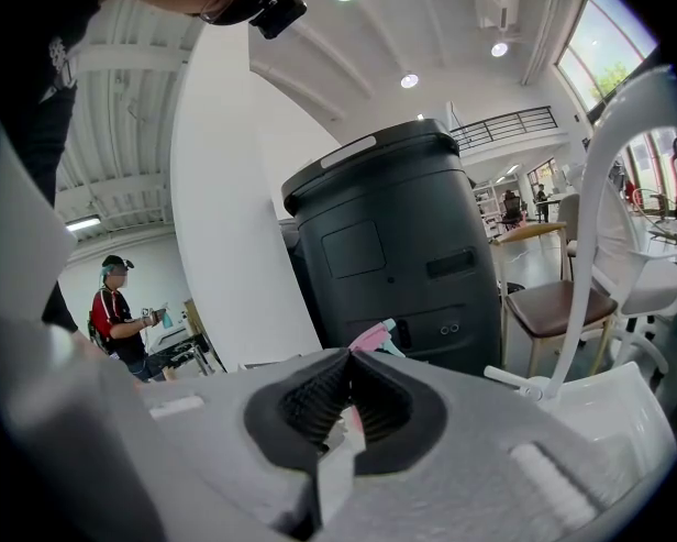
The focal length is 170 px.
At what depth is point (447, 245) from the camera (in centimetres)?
32.7

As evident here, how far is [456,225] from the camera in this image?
0.315 m

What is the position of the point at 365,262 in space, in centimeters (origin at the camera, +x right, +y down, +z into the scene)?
(6.6, -2.2, 40.5)

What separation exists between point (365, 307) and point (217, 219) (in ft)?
1.367

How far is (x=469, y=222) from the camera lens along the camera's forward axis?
309 millimetres

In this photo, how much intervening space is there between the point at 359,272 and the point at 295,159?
2141mm

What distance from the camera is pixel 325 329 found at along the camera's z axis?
52.5 centimetres

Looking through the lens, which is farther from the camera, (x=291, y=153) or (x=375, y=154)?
(x=291, y=153)

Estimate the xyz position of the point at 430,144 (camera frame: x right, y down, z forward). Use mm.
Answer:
(202, -283, 285)

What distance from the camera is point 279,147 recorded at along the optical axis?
5.628 feet

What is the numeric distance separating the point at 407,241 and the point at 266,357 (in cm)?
42.7

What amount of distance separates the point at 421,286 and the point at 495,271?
0.220 meters

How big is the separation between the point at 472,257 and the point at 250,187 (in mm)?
577

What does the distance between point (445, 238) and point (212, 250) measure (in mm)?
504

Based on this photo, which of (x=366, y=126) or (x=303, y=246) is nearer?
(x=303, y=246)

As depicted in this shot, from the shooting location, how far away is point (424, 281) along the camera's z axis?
0.359 meters

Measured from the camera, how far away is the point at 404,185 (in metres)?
0.333

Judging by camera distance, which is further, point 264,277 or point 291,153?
point 291,153

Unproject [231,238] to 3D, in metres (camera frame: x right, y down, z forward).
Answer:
(-0.242, -0.074, 0.337)

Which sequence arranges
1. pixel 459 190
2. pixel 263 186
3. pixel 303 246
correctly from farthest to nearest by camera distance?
pixel 303 246, pixel 263 186, pixel 459 190

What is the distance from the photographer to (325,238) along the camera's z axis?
439 millimetres

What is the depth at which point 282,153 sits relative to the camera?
5.735 feet

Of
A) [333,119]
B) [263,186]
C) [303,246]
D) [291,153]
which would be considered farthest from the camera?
[333,119]
